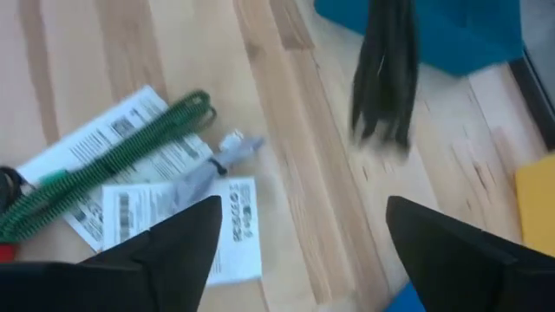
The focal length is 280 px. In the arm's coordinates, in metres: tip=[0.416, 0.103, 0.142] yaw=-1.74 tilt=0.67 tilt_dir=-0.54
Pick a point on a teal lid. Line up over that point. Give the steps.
Teal lid: pixel (451, 31)
Spot straight below the gripper: (247, 219)
Gap right in the image ≈ 0.217 m
Gap up in the image ≈ 0.207 m
Image right, in the arm's axes = (cos(yaw), sin(yaw)) = (cos(-1.74), sin(-1.74)) = (-0.168, -0.986)
Image up, in the arm's axes = (-sin(yaw), cos(yaw)) = (0.986, -0.168)
Move = gap right · image right + gap up · image up = 0.217 · (-0.168, -0.986) + 0.207 · (0.986, -0.168) = (0.168, -0.249) m
New position = tip + move = (0.416, 0.103) + (0.168, -0.249) = (0.584, -0.146) m
Distance to move = √(0.168² + (-0.249)²) = 0.300 m
Lined up already (within 0.02 m)? 0.300 ≥ 0.02, so no
